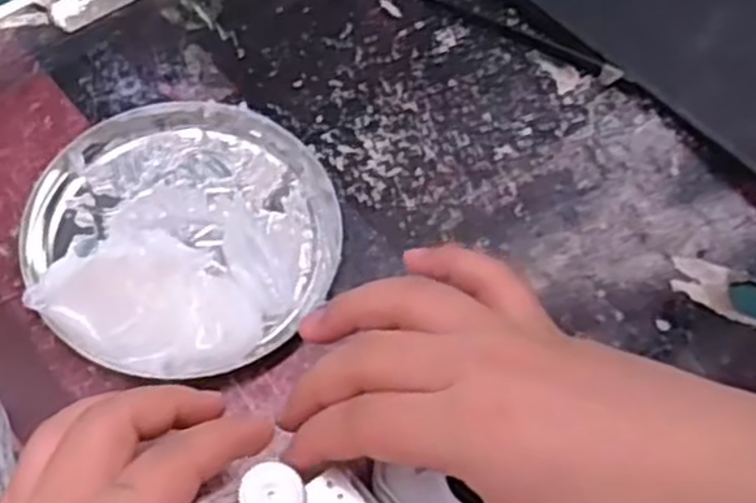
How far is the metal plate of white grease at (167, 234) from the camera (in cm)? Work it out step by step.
Edge pixels: (18, 240), (343, 240)
True size ≈ 13.3 cm
Size in pixels = 343 - 18 = 325 px
Focal length ≈ 860 px
Distance = focal length * true size / size in pixels = 860 * 13.3 / 325 = 35.2 cm
